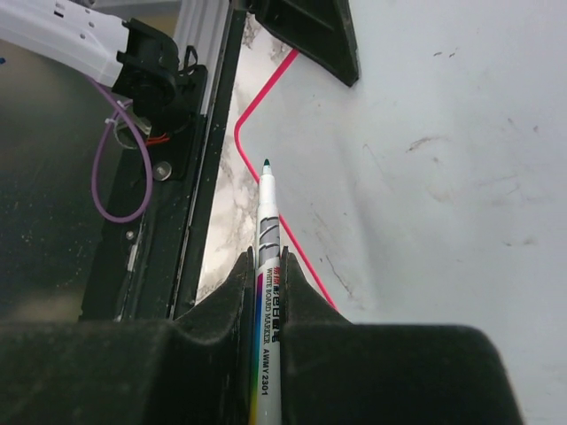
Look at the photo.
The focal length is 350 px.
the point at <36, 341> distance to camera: 3 cm
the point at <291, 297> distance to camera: 10 cm
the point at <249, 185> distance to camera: 48 cm
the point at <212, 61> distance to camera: 56 cm
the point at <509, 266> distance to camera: 21 cm
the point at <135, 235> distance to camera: 48 cm
